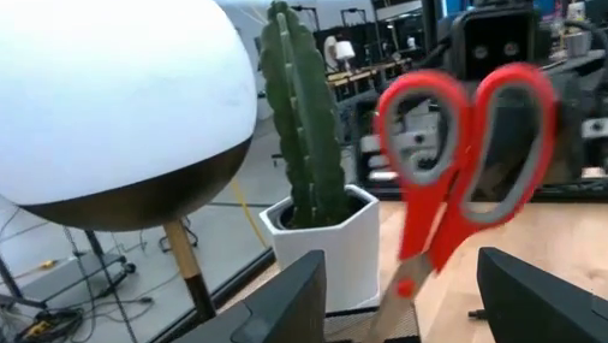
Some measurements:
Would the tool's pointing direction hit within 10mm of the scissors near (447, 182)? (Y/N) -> N
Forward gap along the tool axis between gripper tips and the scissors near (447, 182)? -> 65mm
